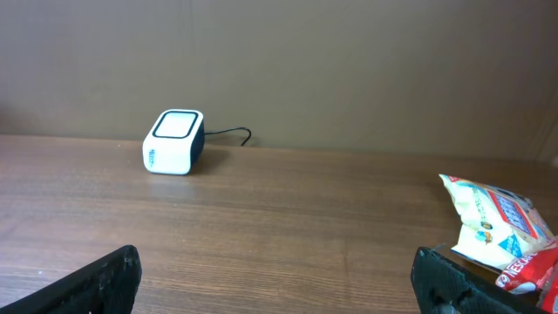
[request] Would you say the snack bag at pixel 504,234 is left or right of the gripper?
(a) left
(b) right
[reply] (b) right
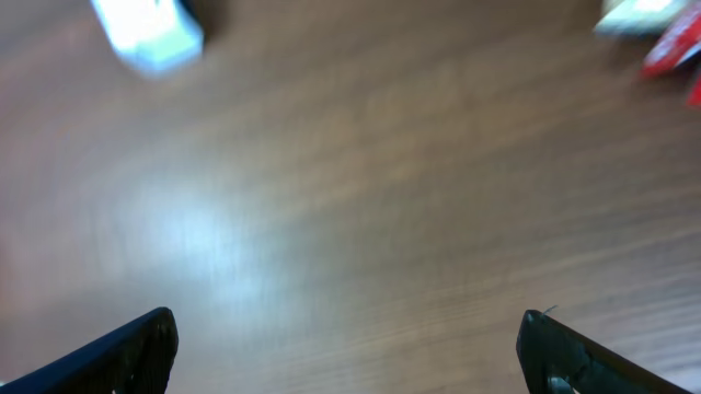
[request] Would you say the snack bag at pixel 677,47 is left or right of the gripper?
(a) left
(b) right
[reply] (b) right
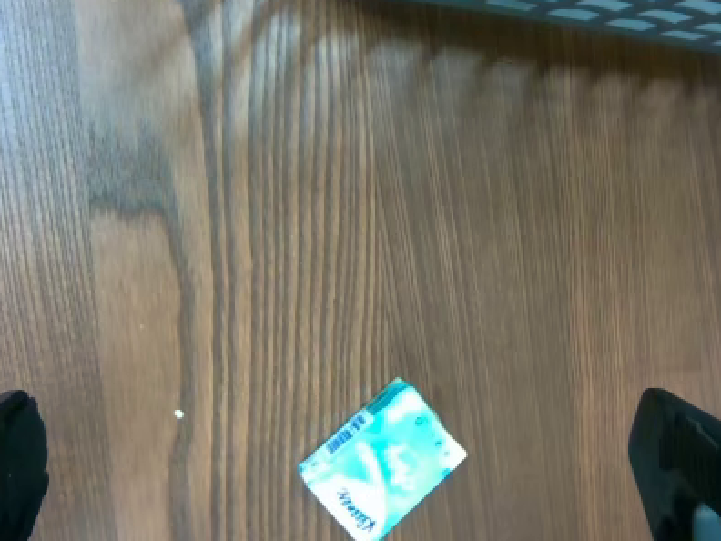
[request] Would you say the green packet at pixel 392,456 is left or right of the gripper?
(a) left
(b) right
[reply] (b) right
